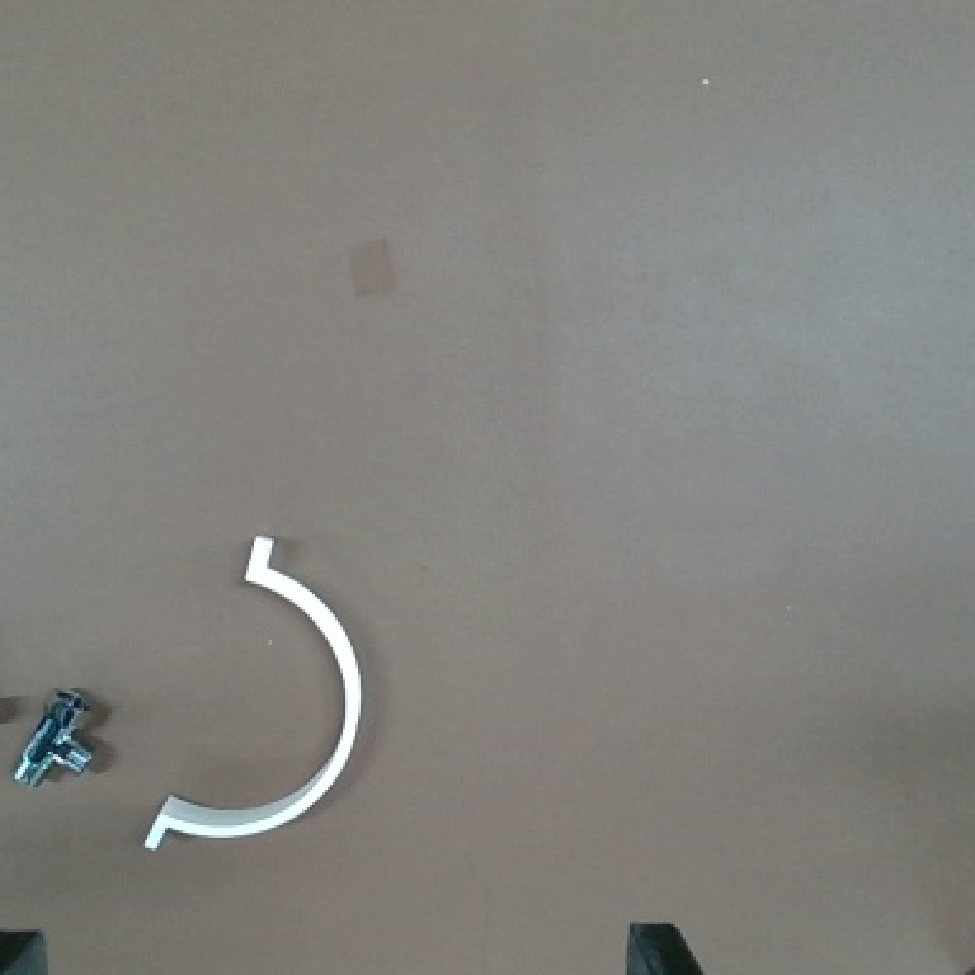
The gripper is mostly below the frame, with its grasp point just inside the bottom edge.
[request] How much further along its pointing direction must the tool tip go to reach the level of the white curved strip?
(A) 16 inches (B) 8 inches
[reply] A
[request] Looking at the image, how far left or right of the fingertips is the white curved strip?
(A) 5 inches left (B) 5 inches right
[reply] A
